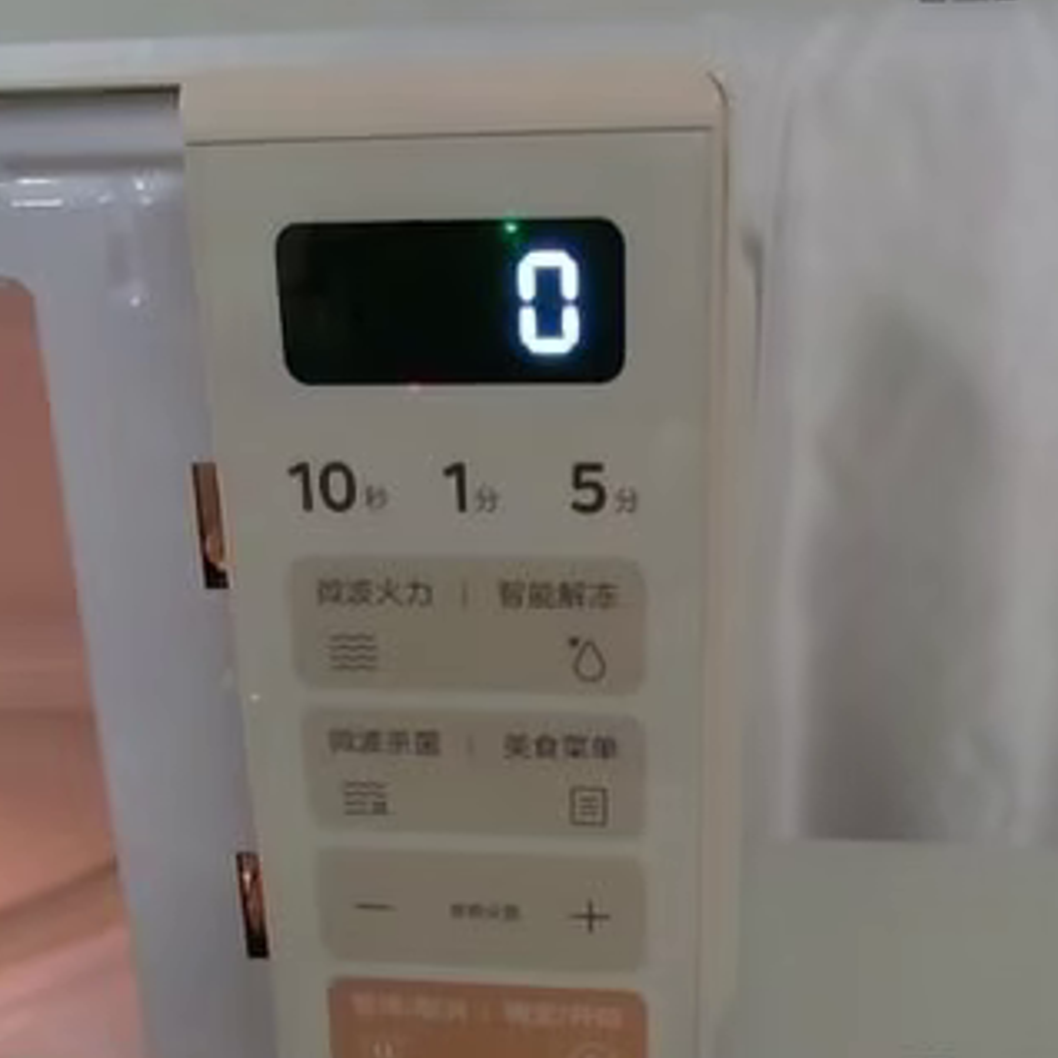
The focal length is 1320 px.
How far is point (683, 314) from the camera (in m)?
0.195
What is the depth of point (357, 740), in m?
0.224
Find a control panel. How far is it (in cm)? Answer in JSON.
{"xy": [467, 706], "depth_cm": 21.9}
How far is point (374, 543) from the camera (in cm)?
21.2
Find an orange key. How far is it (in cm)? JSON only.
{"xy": [487, 1036], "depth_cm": 24.1}
